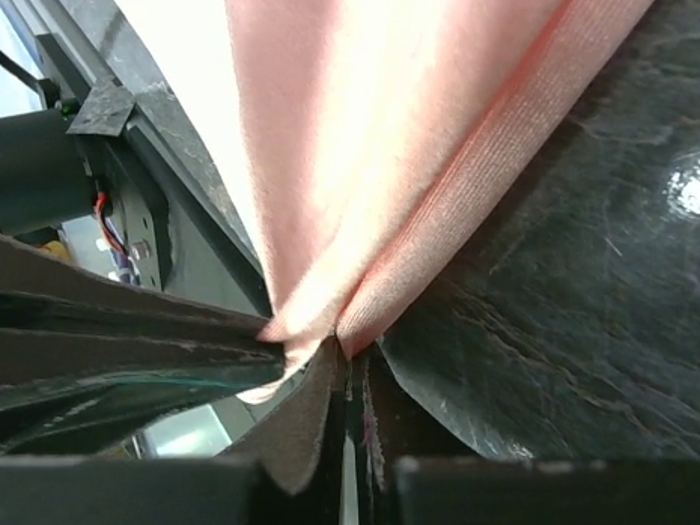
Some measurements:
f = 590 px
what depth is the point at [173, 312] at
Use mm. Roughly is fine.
The image puts the point at [173, 312] at a depth of 118 mm.
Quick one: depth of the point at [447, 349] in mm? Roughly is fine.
The distance between the lens and the point at [447, 349] is 128 mm.
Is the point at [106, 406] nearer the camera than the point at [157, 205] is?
yep
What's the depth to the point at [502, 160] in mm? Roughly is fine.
The point at [502, 160] lies at roughly 91 mm from the camera.
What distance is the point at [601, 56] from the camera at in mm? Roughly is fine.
The scene depth at the point at [601, 56] is 76 mm.
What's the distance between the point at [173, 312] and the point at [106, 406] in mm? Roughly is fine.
Measured point to point, the point at [173, 312] and the point at [106, 406] are 22 mm apart.
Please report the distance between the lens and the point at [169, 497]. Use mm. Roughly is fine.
The camera is separated from the point at [169, 497] by 33 mm.
